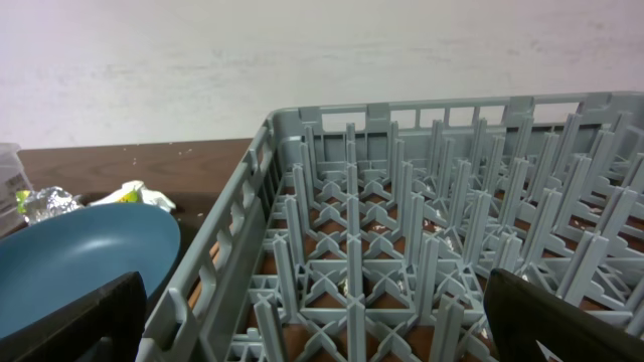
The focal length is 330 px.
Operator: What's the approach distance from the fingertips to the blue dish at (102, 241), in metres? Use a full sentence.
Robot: The approach-axis offset between the TCP and the blue dish at (102, 241) is 0.229 metres.
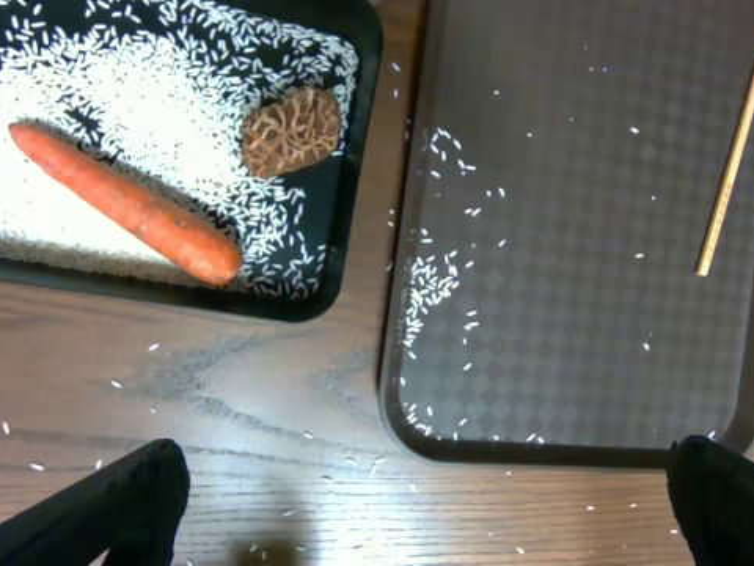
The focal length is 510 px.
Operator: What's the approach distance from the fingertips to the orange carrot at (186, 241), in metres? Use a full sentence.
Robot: The approach-axis offset between the TCP and the orange carrot at (186, 241) is 0.186 metres.
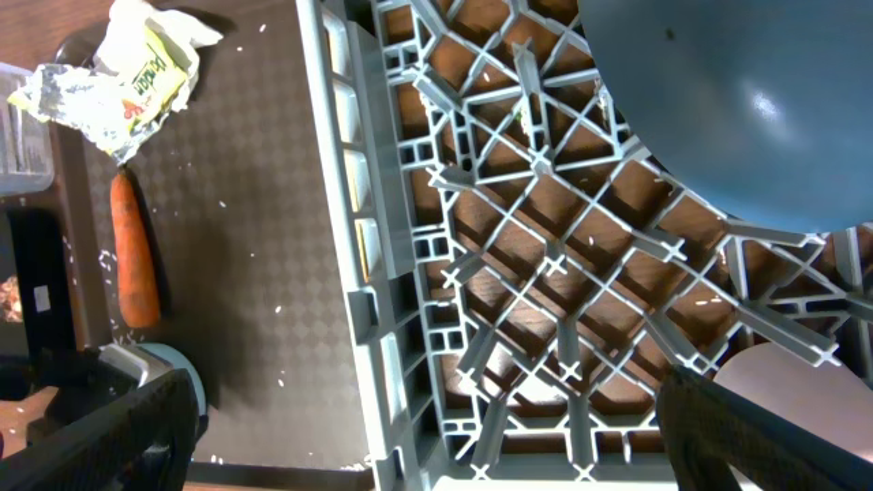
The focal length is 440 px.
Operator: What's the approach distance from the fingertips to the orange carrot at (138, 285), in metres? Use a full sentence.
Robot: The approach-axis offset between the TCP and the orange carrot at (138, 285) is 0.253 metres.
